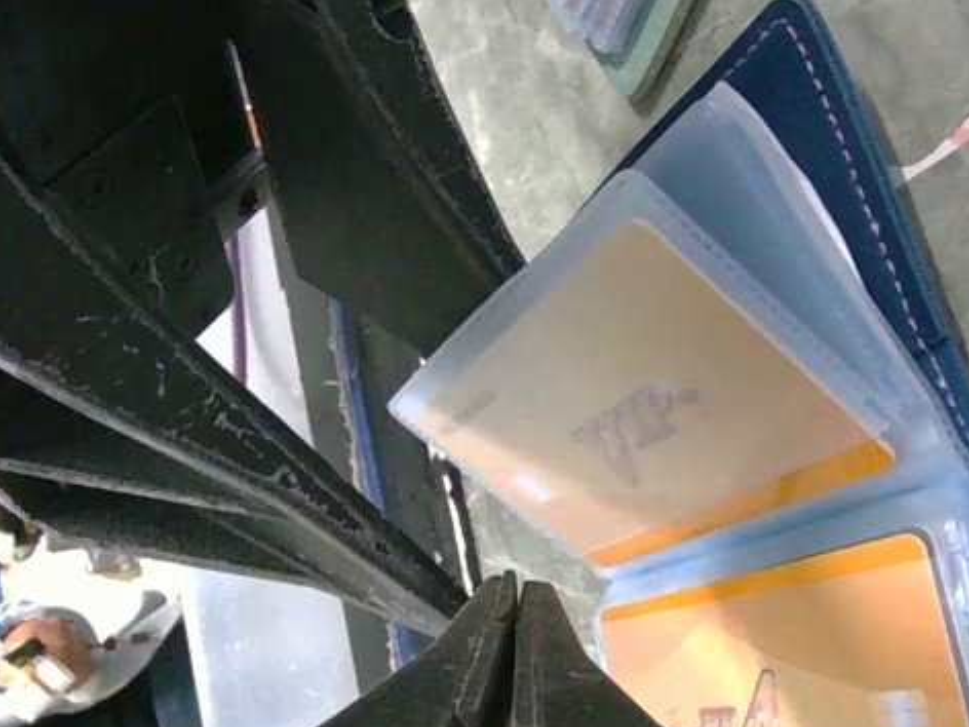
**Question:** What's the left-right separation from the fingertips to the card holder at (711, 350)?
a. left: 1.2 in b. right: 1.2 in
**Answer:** b. right: 1.2 in

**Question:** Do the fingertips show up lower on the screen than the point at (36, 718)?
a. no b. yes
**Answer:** a. no

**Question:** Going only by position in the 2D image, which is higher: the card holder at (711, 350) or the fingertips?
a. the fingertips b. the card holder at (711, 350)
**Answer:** b. the card holder at (711, 350)

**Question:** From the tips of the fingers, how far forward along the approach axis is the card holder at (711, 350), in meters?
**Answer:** 0.020 m.

